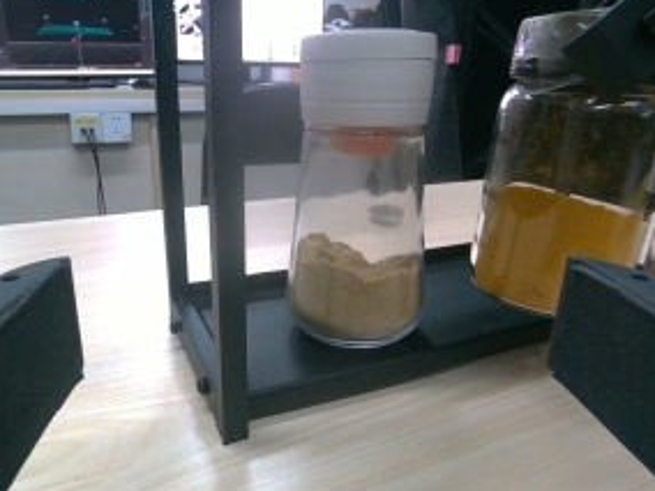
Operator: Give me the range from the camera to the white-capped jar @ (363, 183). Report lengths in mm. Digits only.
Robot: 251
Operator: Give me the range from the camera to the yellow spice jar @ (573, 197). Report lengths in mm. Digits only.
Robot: 220
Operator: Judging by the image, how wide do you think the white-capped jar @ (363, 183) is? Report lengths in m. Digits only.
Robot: 0.066
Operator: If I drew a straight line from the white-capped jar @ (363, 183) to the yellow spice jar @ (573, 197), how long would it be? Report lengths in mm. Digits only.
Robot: 93
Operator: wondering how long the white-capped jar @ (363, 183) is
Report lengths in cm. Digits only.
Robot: 15.5
